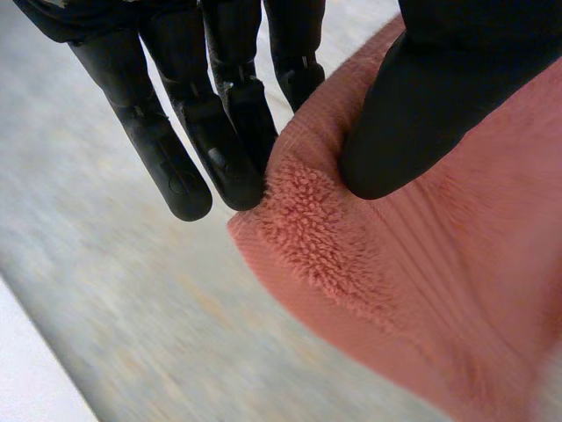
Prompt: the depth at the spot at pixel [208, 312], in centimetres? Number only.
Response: 51.3

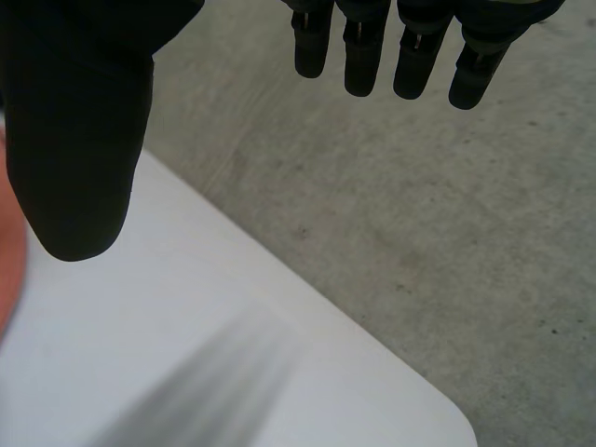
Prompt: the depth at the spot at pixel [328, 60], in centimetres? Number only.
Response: 64.0

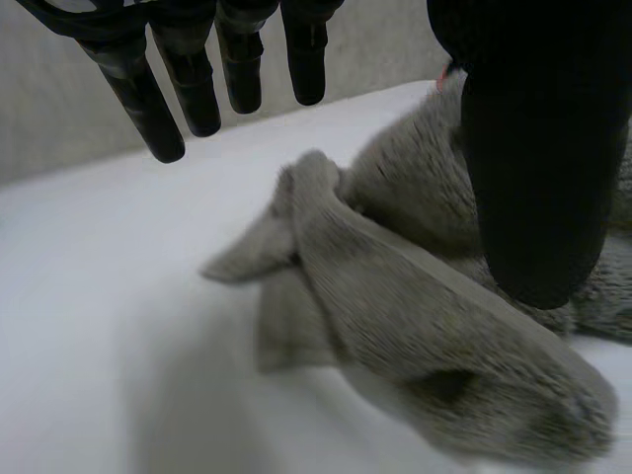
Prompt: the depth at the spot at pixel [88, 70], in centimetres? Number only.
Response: 59.0

